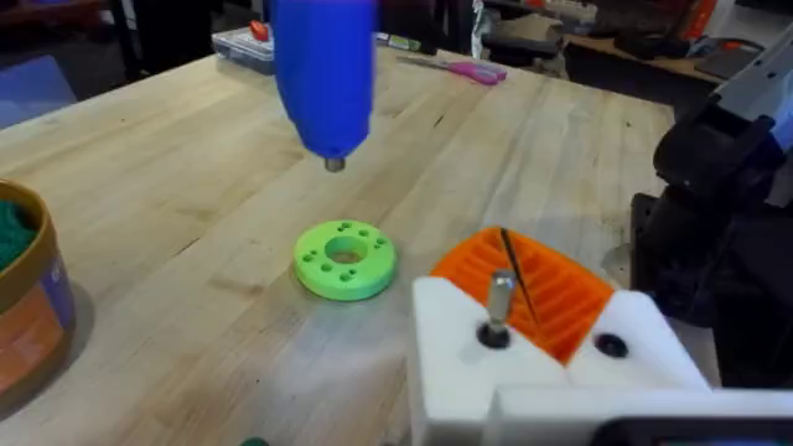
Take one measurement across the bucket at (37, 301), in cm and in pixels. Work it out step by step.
Actual span ≈ 12.2 cm
Edges: (37, 196), (37, 390)
Apparent span = 390 - 196 = 194 px
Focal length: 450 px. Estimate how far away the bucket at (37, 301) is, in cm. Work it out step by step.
Distance from the camera = focal length × actual span / apparent span = 450 × 12.2 / 194 = 28.3 cm
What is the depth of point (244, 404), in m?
0.296
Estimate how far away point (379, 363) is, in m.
0.332
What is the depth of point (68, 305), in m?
0.295
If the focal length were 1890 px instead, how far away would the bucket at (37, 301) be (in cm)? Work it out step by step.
Distance from the camera = focal length × actual span / apparent span = 1890 × 12.2 / 194 = 118.9 cm
